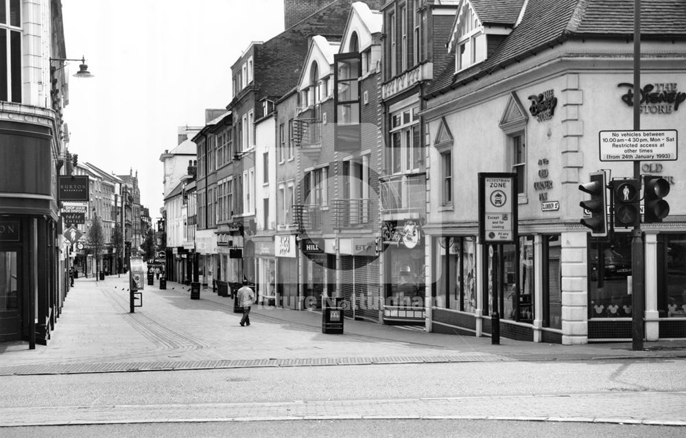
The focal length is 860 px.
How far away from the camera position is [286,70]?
4819 cm

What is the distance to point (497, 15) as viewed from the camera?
75.4 feet

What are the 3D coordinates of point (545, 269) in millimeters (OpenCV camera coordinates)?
(4506, 1113, 19156)

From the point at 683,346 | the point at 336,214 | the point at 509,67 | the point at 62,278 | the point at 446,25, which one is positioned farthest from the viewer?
the point at 62,278

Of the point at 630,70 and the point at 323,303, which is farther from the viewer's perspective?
the point at 323,303

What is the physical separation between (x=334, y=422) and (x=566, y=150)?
404 inches

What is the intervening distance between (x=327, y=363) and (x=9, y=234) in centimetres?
825

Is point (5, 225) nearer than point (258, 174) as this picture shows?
Yes

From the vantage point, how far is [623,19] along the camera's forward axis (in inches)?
728

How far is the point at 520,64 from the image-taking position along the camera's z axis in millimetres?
19875

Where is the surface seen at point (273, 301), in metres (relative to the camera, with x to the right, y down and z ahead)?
(-3.57, 4.25, 44.12)

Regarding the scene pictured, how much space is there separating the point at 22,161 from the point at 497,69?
442 inches

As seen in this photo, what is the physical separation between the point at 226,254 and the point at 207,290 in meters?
9.52

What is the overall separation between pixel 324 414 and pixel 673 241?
10.9 metres

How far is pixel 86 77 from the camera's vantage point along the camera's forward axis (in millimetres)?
27969

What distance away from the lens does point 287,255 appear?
134 ft

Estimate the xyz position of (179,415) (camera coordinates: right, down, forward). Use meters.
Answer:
(-2.00, 2.40, 10.52)

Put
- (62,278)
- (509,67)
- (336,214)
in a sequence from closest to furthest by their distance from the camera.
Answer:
1. (509,67)
2. (336,214)
3. (62,278)

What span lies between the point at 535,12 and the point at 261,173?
1056 inches

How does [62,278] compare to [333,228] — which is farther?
[62,278]

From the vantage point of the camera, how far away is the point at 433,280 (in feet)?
85.5

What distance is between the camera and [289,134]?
4147 cm

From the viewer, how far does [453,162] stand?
24016mm
